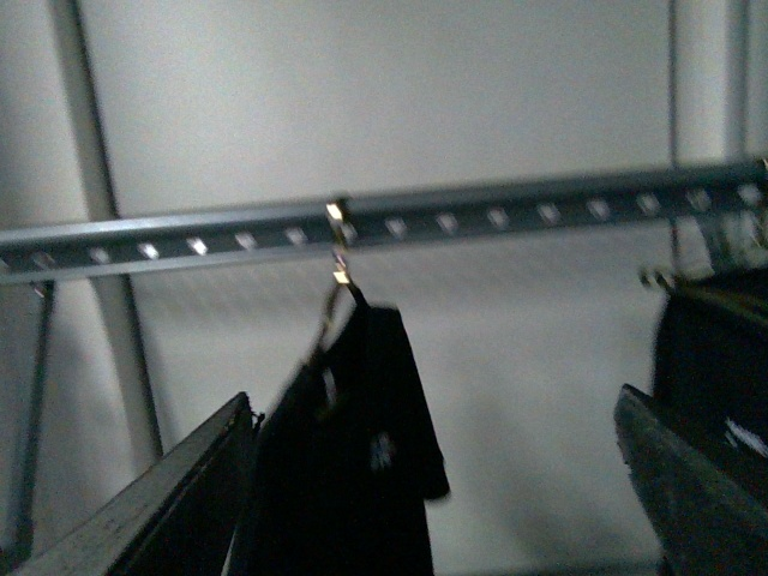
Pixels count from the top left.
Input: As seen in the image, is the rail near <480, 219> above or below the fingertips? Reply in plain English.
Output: In the image, the rail near <480, 219> is above the fingertips.
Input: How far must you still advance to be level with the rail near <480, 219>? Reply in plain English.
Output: Along the gripper's pointing direction, the rail near <480, 219> lies ahead of the fingertips by 15.7 inches.
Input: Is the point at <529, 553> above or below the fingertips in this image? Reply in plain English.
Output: The point at <529, 553> appears below the fingertips in the image.
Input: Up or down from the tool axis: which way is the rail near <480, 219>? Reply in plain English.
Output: In the gripper's own frame, pointing straight at the rail near <480, 219> requires the gripper to move down.
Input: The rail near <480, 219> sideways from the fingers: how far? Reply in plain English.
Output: Relative to the jaws, the side-to-side position of the rail near <480, 219> is 3.6 inches to the right.
